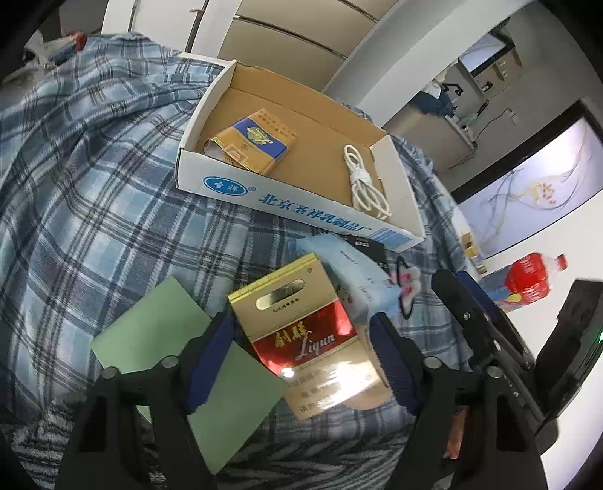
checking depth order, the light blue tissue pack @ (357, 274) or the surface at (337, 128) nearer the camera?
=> The light blue tissue pack @ (357, 274)
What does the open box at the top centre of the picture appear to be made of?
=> The open box appears to be made of cardboard.
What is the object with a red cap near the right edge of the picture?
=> A plastic bottle
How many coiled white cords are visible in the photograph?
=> There is one coiled white cord.
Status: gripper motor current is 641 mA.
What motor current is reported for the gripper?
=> The reported gripper motor current is 641 mA.
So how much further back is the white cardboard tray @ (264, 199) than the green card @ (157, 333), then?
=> 6.1 cm
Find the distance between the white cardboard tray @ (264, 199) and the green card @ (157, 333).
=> 11.3 cm
